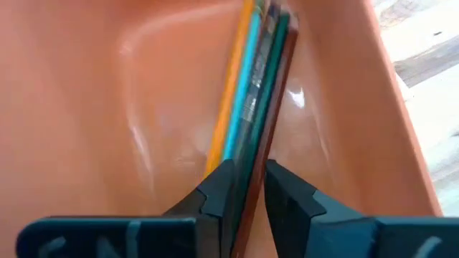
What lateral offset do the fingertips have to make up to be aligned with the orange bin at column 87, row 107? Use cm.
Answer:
left 9.0 centimeters
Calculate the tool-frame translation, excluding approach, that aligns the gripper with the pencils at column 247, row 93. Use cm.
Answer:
left 0.2 centimeters, up 3.2 centimeters
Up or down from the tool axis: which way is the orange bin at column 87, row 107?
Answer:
up
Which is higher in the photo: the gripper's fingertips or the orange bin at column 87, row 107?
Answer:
the orange bin at column 87, row 107
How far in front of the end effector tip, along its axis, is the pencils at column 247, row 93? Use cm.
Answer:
2.7 centimeters
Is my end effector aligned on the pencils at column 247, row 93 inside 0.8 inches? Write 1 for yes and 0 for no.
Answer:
0
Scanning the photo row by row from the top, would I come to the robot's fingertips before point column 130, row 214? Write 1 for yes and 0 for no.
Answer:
1
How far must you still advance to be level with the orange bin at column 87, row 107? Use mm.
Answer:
28 millimeters
